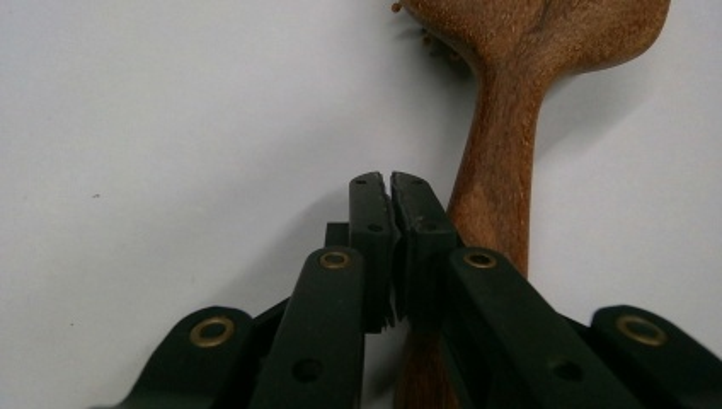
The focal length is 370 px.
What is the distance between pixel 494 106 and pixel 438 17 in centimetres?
2.9

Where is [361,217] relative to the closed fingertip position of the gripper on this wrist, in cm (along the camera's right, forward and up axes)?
(-1.0, -2.9, -0.1)

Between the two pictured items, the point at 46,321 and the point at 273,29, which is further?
the point at 273,29

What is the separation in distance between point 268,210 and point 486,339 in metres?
0.08

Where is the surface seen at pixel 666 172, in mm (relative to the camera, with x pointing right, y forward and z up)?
(106, 127, 11)

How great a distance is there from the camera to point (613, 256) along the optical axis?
118mm

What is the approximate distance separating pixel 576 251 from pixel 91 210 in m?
0.15

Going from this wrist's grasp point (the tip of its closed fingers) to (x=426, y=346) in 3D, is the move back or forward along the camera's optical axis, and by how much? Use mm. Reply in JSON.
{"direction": "back", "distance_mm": 28}

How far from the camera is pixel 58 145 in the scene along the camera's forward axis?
0.396 feet

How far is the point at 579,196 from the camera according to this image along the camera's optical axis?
0.12 meters

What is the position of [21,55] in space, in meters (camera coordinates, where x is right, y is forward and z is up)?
(-0.120, 0.130, 0.053)

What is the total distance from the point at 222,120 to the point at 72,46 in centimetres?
6.3

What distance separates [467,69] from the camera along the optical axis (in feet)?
0.45

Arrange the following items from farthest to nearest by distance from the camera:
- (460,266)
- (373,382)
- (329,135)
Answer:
(329,135) → (373,382) → (460,266)

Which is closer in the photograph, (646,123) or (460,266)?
(460,266)

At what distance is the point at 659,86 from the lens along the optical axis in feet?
0.45

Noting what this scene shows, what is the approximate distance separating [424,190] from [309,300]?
44 millimetres

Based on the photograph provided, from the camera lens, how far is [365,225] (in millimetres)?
80

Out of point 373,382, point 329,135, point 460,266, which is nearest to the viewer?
point 460,266

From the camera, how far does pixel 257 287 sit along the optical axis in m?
0.11

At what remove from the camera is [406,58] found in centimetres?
13.6

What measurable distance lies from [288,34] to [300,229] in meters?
0.07

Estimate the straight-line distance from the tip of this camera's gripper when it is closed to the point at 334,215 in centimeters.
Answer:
2.0

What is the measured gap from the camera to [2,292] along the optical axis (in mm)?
107

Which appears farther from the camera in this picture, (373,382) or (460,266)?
(373,382)

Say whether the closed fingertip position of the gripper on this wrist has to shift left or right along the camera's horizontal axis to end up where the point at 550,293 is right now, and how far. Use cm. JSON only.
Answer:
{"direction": "right", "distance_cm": 4.9}

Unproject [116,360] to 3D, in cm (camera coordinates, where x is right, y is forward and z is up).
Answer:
(-6.9, 10.3, -4.4)
